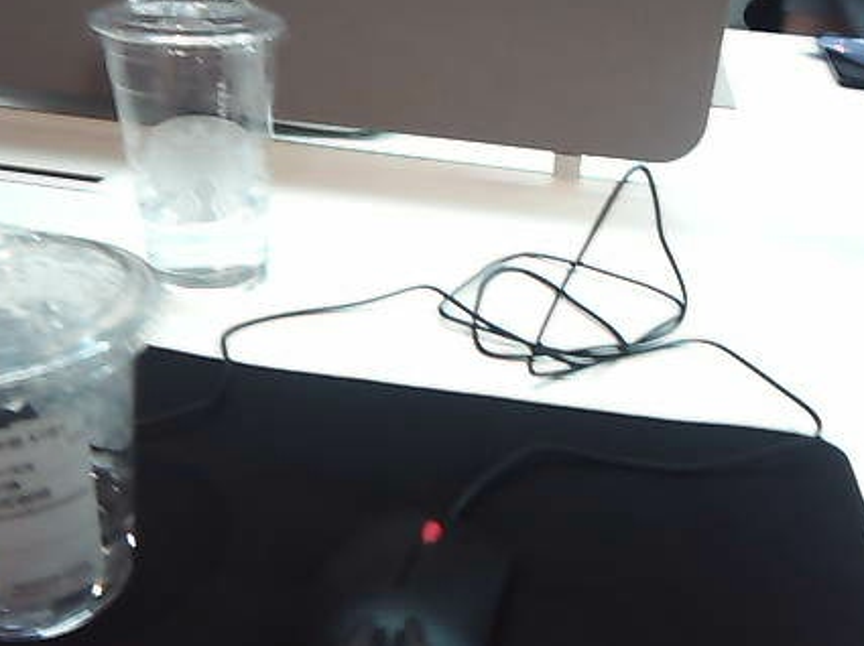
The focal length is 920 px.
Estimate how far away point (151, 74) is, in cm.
44.3
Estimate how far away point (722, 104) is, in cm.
96.0
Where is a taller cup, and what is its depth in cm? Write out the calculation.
Position in the image: (188, 45)
Opposite edges: (126, 153), (270, 117)
Size in pixels = sqrt((270 - 126)^2 + (153 - 117)^2) = 148 px
Real size: about 7.5 cm
Distance = focal length * real size / size in pixels = 920 * 7.5 / 148 = 46.6 cm
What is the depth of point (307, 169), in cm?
70.4
